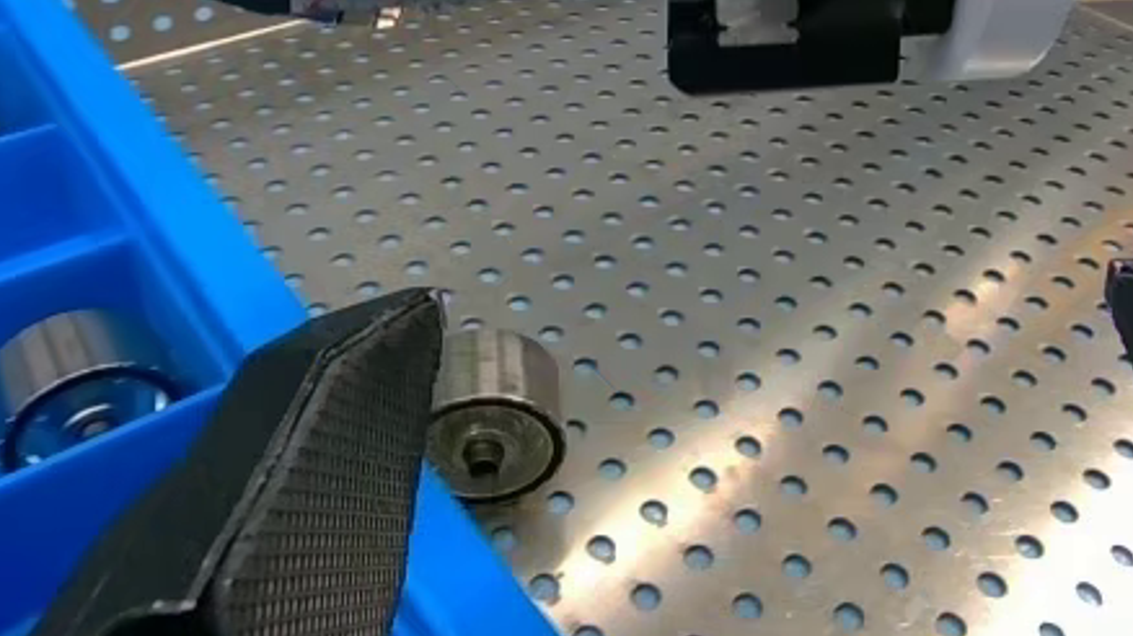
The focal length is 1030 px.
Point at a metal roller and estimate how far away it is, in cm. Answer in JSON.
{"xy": [497, 420], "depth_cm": 24.1}
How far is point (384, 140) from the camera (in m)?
0.366
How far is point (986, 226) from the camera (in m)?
0.358
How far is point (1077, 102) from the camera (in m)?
0.437
